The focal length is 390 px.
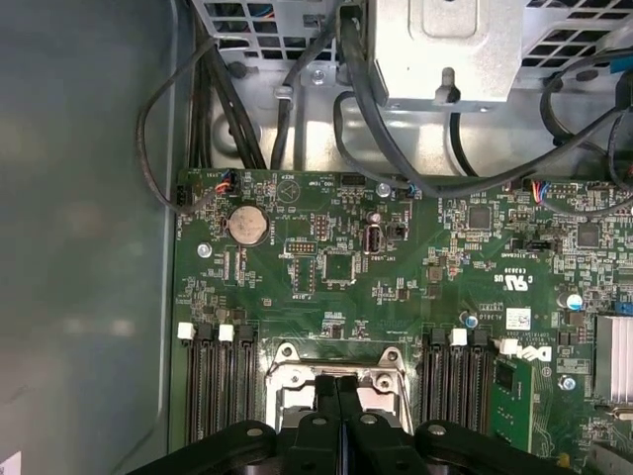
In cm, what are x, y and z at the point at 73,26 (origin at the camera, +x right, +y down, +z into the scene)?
(-7.8, -7.0, 12.6)

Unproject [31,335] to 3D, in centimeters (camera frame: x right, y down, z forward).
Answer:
(-8.1, 2.7, 11.1)

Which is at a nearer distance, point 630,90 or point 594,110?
point 630,90

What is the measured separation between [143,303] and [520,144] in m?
0.218

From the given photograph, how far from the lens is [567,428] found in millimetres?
205

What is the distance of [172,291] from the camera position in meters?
0.212

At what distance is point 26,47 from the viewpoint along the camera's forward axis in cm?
10.6

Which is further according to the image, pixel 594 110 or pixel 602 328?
pixel 594 110

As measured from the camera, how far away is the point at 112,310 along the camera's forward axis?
15.6cm

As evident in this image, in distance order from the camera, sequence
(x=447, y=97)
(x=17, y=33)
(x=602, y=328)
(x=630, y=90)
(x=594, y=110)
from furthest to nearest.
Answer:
(x=594, y=110)
(x=602, y=328)
(x=630, y=90)
(x=447, y=97)
(x=17, y=33)

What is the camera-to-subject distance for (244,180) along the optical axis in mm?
211

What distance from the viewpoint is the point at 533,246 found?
200mm

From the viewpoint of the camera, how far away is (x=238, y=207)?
8.06 inches

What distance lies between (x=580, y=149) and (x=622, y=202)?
0.039m

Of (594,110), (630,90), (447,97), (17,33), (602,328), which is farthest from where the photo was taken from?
(594,110)

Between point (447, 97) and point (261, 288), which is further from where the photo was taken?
point (261, 288)

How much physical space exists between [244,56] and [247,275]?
0.393 feet

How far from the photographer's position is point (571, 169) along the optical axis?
8.59 inches

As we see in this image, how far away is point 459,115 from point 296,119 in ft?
0.298

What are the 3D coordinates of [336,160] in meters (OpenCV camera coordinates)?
(0.013, -0.046, 0.223)

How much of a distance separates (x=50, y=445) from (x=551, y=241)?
0.232 metres

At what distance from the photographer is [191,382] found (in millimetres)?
206

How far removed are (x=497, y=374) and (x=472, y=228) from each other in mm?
75
